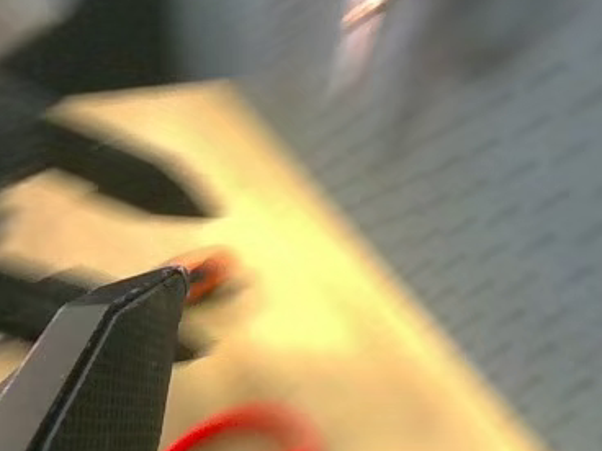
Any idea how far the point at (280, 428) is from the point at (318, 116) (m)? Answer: Roughly 0.223 m.
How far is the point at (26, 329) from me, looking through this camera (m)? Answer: Roughly 0.198 m.
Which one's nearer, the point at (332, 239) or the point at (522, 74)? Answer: The point at (522, 74).
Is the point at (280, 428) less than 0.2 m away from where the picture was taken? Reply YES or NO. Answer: NO.
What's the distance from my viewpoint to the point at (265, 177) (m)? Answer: Roughly 0.512 m.
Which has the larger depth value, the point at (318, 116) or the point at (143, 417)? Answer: The point at (318, 116).
